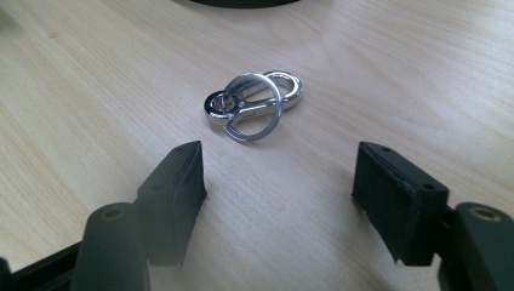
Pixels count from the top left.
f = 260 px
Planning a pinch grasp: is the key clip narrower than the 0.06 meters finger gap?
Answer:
yes
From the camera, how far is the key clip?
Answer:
about 0.13 meters
